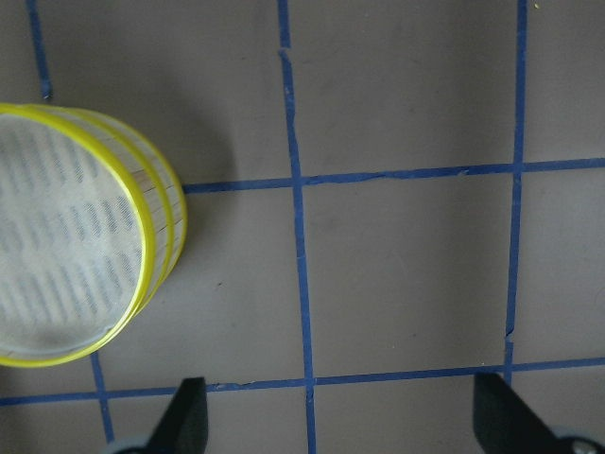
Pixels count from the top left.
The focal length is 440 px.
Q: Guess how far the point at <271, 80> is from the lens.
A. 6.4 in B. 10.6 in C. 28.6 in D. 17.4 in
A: D.
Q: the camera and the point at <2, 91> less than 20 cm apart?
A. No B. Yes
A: A.
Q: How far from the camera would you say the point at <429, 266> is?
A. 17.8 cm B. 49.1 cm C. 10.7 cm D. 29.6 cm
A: B.
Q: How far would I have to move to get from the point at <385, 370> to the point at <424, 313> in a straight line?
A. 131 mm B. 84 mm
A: B.
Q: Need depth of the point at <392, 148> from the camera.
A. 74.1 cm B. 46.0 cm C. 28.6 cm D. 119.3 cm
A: B.
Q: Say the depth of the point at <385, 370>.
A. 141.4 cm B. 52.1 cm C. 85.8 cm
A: B.
